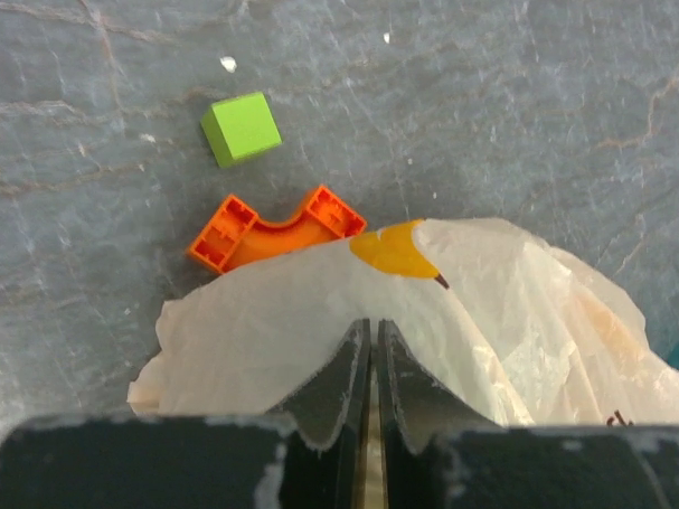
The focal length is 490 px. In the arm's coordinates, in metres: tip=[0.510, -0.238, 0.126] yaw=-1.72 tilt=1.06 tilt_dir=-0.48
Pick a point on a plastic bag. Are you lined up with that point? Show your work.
Plastic bag: pixel (519, 324)
Spot straight below the gripper: (267, 323)
Offset right in the image ≈ 0.044 m
Offset up in the image ≈ 0.001 m
Image right, in the arm's axes = (cos(yaw), sin(yaw)) = (cos(-1.72), sin(-1.72)) = (-0.149, -0.989)
Image up, in the arm's axes = (-sin(yaw), cos(yaw)) = (0.989, -0.149)
Move = offset right × image right + offset up × image up = 0.044 × (-0.149, -0.989) + 0.001 × (0.989, -0.149) = (-0.006, -0.044) m
Target = tip + move = (0.510, -0.238) + (-0.006, -0.044) = (0.504, -0.282) m
Distance to move = √((-0.006)² + (-0.044)²) = 0.044 m
Lined up (within 0.02 m)? 0.044 ≥ 0.02, so no
